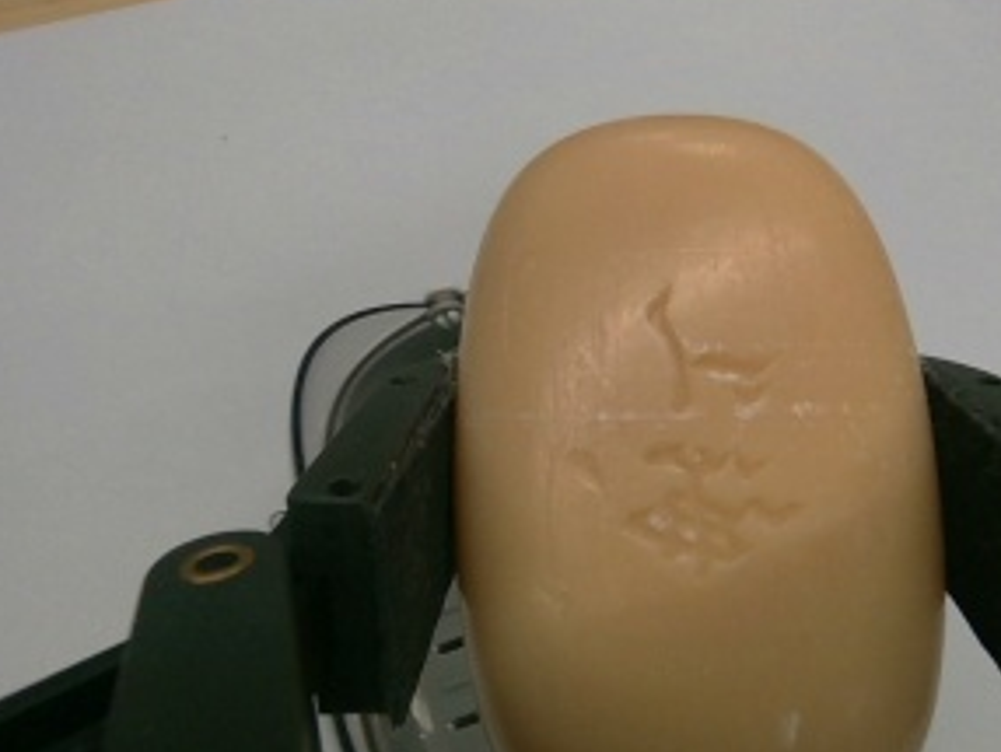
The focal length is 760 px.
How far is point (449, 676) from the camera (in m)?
0.170
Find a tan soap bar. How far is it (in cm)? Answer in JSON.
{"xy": [701, 512], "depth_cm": 7.4}
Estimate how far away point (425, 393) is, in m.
0.087
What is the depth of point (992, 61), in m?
0.313
